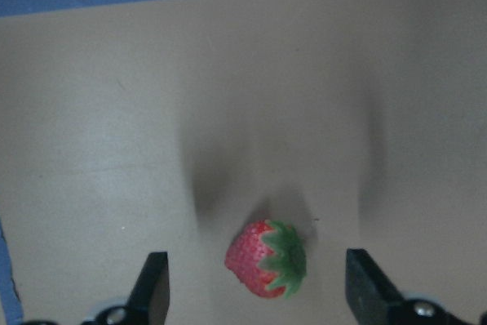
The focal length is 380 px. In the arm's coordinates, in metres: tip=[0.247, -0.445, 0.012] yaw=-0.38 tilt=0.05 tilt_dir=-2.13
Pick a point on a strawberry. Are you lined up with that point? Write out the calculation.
Strawberry: pixel (267, 255)
Spot straight below the gripper: (255, 266)
Gap right in the picture ≈ 0.004 m
Gap up in the picture ≈ 0.010 m
Picture right, in the arm's axes = (cos(yaw), sin(yaw)) = (cos(-0.38), sin(-0.38)) = (0.929, -0.371)
Picture up, in the arm's axes = (-sin(yaw), cos(yaw)) = (0.371, 0.929)
Move = gap right * picture right + gap up * picture up = 0.004 * (0.929, -0.371) + 0.010 * (0.371, 0.929) = (0.007, 0.008) m
Target = tip + move = (0.247, -0.445) + (0.007, 0.008) = (0.254, -0.437) m
Length of the move = sqrt(0.007^2 + 0.008^2) = 0.011 m
Lined up (within 0.02 m)? 0.011 < 0.02, so yes
